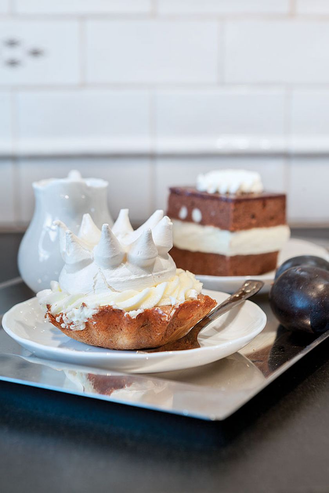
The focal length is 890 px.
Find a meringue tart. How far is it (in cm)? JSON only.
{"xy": [123, 286], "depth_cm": 47.5}
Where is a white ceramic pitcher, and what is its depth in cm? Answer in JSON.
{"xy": [64, 210], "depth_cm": 58.7}
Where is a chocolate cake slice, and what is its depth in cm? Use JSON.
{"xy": [226, 231], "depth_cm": 66.1}
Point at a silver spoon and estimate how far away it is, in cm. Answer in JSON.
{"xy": [211, 317], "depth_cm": 50.6}
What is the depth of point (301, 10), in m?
0.951
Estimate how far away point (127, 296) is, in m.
0.473
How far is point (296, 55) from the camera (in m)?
0.961
